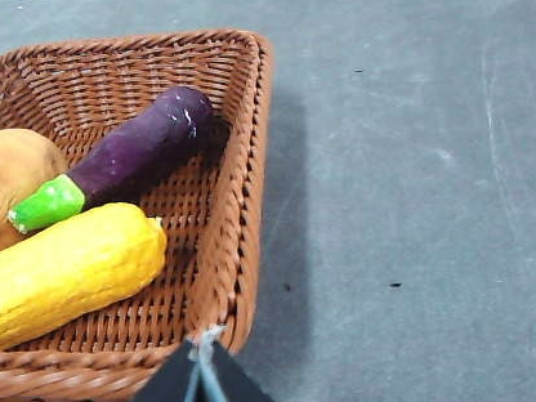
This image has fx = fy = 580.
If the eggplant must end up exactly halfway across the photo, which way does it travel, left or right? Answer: Right
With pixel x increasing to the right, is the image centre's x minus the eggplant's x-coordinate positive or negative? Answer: Positive
